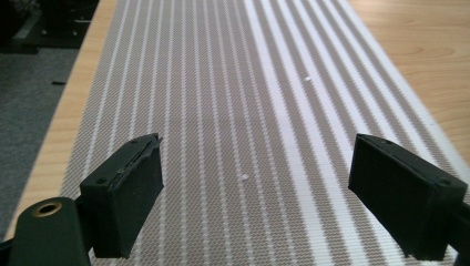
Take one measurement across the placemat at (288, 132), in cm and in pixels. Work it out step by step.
True size ≈ 30.0 cm
Edge pixels: (79, 132), (442, 132)
Size in pixels = 442 - 79 = 363 px
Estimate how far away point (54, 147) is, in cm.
16.4
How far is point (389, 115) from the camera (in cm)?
21.7
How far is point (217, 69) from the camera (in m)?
0.226
